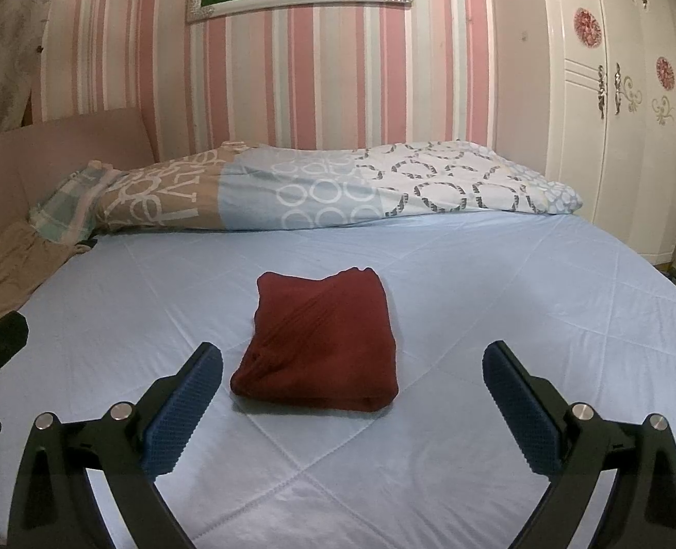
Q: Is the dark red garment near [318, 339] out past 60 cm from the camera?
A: nope
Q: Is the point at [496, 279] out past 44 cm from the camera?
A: yep
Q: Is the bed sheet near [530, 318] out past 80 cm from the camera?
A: nope
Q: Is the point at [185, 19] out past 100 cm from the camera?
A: yep
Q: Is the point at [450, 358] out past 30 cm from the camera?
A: yep
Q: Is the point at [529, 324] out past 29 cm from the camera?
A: yep
